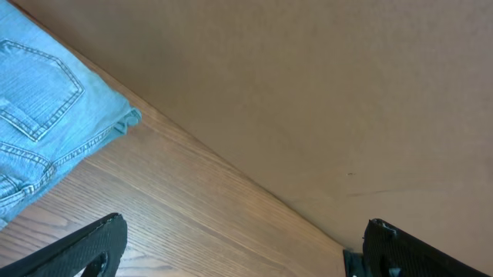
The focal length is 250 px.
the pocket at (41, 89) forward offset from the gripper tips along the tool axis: 278 millimeters.
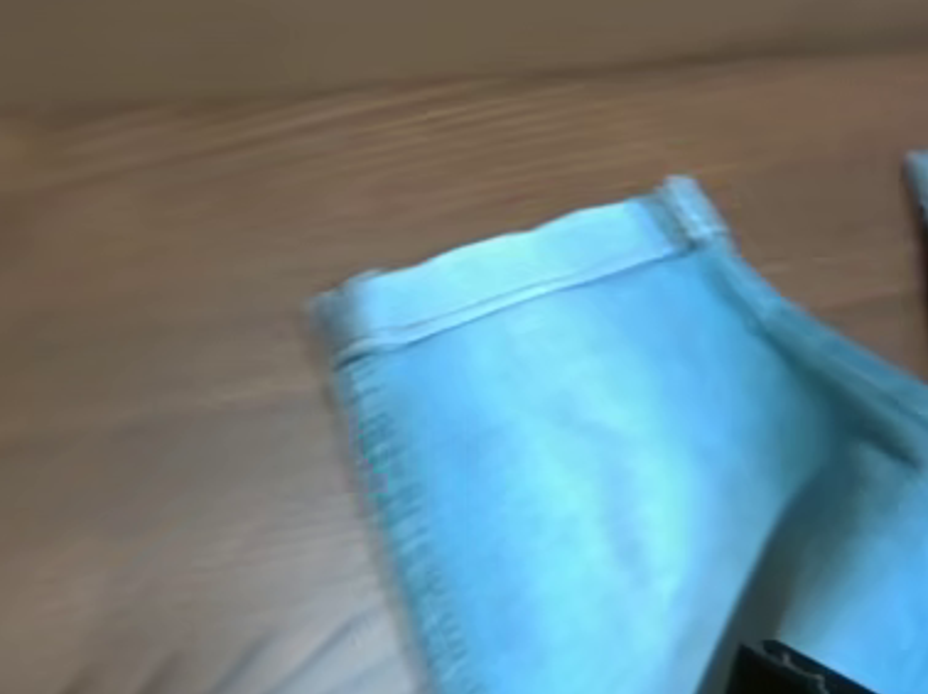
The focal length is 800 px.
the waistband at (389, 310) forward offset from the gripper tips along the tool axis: 251 millimeters.
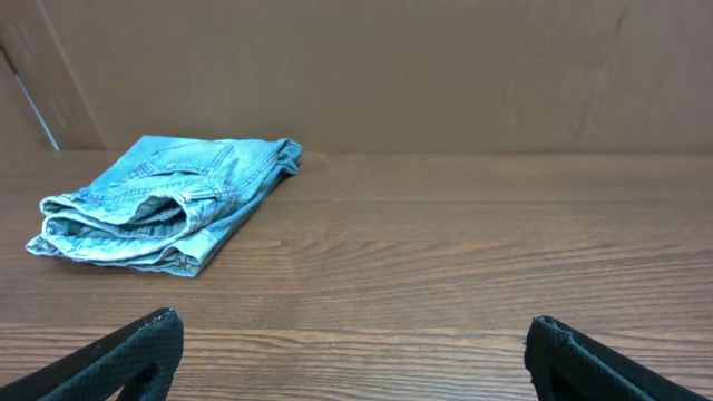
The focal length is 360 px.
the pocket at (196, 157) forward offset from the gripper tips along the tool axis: 383 millimeters.
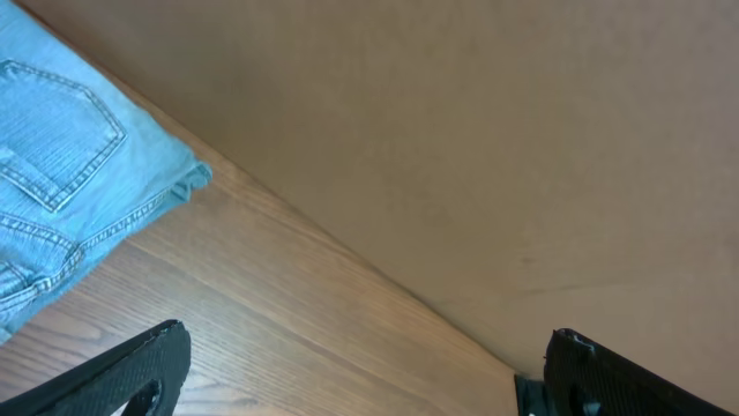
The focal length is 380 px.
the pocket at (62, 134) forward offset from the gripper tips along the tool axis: 278 millimeters.
